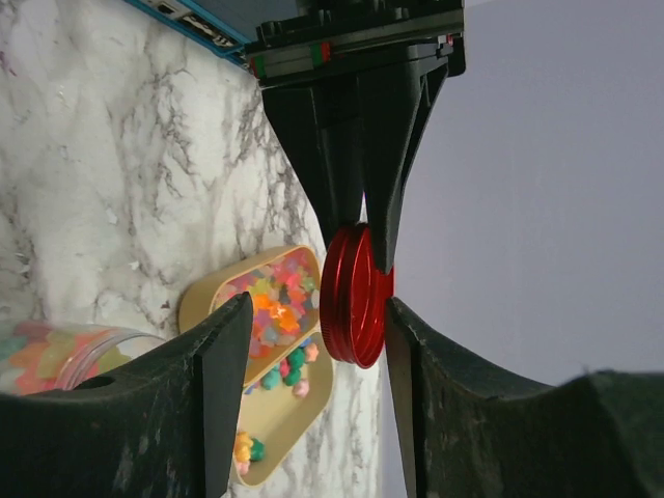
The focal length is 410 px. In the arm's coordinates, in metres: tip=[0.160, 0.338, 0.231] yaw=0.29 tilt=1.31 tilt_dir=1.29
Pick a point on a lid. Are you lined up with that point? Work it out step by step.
Lid: at (353, 296)
Where the gripper would land if lowered straight down: (15, 301)
Offset right in the image ~ 0.015 m
Offset up in the image ~ 0.003 m
Image right, in the arm's axes = (cos(yaw), sin(yaw)) = (cos(0.29), sin(0.29)) = (0.958, 0.286)
Image up, in the arm's axes = (-sin(yaw), cos(yaw)) = (-0.286, 0.958)
Move = offset right * image right + offset up * image up = 0.015 * (0.958, 0.286) + 0.003 * (-0.286, 0.958) = (0.014, 0.007) m
Target = tip + move = (0.160, 0.338) + (0.014, 0.007) = (0.174, 0.345) m
Length of the move = sqrt(0.014**2 + 0.007**2) = 0.016 m
Lined up (within 0.02 m)? 0.016 < 0.02, so yes
